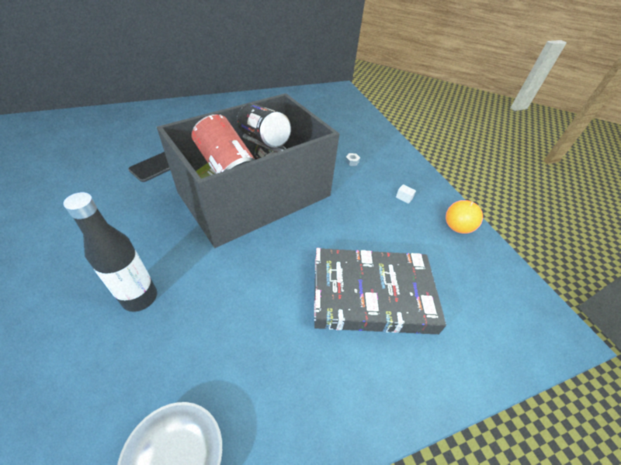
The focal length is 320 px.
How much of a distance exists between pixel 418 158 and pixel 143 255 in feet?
2.419

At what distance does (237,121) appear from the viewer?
2.256 ft

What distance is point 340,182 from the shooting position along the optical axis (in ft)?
2.689

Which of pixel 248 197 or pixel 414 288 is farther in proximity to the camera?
pixel 248 197

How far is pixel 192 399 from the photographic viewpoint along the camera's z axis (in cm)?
47.0

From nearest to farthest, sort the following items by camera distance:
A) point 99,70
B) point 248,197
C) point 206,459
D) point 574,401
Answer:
point 206,459 → point 248,197 → point 99,70 → point 574,401

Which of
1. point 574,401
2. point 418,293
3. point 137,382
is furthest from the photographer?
point 574,401

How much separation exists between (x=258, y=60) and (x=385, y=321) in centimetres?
93.2

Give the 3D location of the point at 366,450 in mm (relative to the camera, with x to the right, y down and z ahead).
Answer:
(76, 298, 442)

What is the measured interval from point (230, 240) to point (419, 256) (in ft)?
1.251

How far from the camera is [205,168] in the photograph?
26.36 inches

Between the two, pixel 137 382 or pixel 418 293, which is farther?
pixel 418 293

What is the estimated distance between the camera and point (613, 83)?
5.988 feet

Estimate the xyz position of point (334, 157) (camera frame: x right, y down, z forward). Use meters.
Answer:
(0.053, -0.162, 0.698)

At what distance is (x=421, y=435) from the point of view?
0.458 meters

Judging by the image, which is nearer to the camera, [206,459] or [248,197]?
[206,459]

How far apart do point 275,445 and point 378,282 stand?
0.298 m

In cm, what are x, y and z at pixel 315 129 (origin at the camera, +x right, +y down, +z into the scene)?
(1.1, -22.4, 70.6)

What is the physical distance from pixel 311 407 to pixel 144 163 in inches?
26.85

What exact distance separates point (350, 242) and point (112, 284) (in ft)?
1.429

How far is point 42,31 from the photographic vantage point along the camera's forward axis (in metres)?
0.825

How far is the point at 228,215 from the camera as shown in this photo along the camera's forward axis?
617 mm

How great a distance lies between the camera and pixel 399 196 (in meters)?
0.788
